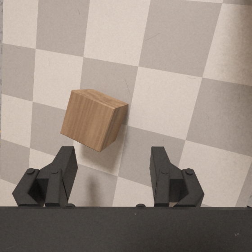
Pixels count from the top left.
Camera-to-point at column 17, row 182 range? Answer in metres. about 0.230 meters
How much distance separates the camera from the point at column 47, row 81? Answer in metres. about 0.192 meters
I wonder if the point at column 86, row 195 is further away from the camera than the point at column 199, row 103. yes
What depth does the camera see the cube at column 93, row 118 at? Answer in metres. about 0.145 meters
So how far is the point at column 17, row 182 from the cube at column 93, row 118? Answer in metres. about 0.150 meters
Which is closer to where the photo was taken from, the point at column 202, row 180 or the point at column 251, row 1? the point at column 251, row 1
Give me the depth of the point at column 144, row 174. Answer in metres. about 0.181 meters
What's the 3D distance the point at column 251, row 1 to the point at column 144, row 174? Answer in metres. about 0.153 meters
